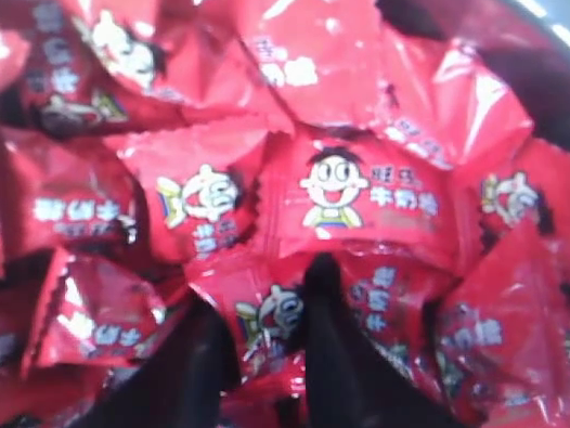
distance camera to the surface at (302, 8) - 78 millimetres
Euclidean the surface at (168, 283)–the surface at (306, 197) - 35 millimetres
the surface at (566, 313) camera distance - 107 millimetres
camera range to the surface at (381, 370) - 87 millimetres
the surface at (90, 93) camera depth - 92 millimetres
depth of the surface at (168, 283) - 112 millimetres
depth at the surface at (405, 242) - 103 millimetres
